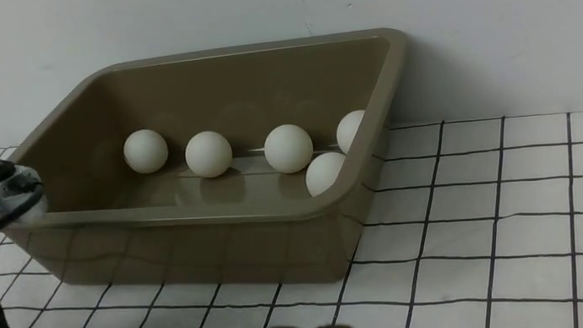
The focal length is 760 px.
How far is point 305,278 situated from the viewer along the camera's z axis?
0.518m

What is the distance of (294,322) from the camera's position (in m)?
0.496

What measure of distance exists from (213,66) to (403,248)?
23.5 centimetres

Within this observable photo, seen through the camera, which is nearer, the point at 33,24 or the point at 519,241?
the point at 519,241

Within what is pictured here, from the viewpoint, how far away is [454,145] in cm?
60.7

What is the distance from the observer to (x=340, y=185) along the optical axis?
448 mm

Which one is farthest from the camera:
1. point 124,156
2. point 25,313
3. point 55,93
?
point 55,93

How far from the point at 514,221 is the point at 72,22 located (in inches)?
16.89

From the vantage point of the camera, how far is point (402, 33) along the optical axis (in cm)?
58.8

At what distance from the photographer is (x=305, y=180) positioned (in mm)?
589

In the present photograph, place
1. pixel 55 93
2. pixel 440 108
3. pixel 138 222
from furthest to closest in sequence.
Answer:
pixel 55 93, pixel 440 108, pixel 138 222

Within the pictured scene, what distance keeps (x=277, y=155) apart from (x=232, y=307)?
0.142 m

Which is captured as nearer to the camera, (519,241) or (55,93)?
(519,241)

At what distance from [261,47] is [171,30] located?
9.1 cm

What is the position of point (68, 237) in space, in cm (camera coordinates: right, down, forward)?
(-15.7, 5.2, 53.8)

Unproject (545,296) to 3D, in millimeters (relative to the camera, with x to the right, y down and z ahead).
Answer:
(151, 79, 455)

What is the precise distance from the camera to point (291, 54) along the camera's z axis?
619 mm

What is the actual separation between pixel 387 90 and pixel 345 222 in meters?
0.101

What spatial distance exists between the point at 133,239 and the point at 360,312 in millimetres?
161

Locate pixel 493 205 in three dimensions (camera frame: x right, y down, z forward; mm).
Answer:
(141, 29, 536)

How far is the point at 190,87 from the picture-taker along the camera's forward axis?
667 mm

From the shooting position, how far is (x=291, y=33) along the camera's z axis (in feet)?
2.088

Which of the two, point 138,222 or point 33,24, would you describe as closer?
point 138,222
